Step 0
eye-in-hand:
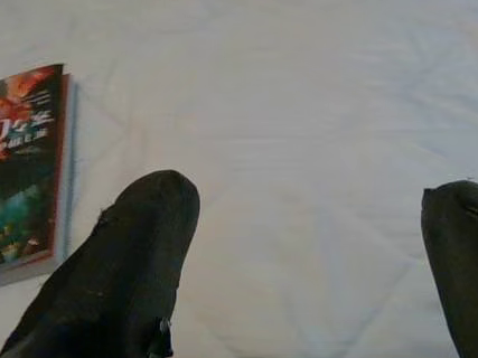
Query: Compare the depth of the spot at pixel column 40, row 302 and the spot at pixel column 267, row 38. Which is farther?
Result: The spot at pixel column 267, row 38.
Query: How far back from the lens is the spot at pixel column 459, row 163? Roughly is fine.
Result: ~292 mm.
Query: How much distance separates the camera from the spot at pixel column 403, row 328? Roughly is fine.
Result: ~258 mm.
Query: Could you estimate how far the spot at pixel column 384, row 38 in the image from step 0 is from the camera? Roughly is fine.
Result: ~393 mm.
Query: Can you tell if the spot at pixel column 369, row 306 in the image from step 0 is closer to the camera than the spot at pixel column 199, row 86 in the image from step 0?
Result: Yes.
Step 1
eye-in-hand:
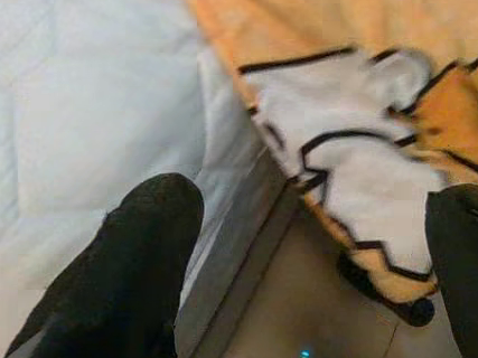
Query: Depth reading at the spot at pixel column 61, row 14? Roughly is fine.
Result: ~302 mm.
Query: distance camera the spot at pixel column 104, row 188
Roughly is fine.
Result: ~279 mm.
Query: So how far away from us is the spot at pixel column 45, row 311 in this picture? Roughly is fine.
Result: ~66 mm.
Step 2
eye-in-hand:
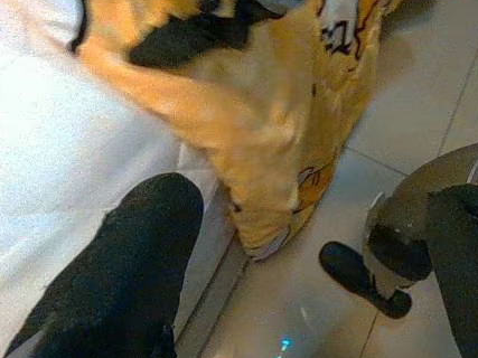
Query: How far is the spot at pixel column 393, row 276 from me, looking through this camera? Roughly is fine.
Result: ~557 mm.
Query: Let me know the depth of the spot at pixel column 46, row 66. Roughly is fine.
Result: ~295 mm.
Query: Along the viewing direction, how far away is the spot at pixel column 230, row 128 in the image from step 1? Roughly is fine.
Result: ~329 mm.
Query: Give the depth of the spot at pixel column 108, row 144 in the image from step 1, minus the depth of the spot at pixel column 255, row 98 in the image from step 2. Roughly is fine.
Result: -73 mm.
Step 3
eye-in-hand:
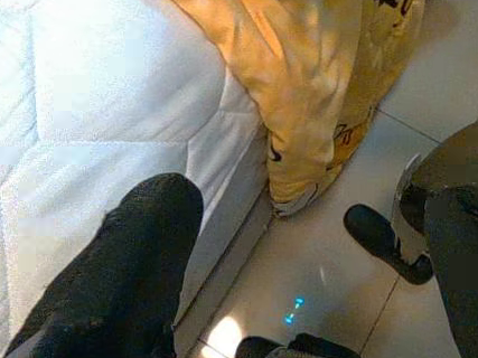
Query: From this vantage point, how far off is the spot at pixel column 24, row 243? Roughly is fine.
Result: ~260 mm.
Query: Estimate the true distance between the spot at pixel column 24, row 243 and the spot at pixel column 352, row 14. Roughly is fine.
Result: ~294 mm.
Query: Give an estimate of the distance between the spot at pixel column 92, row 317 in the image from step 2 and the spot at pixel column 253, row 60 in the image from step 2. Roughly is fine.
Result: ~305 mm.
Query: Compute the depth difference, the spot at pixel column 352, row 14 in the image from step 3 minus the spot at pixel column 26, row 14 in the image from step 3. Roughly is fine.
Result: ~96 mm.
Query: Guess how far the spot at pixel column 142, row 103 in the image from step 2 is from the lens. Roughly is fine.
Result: ~303 mm.
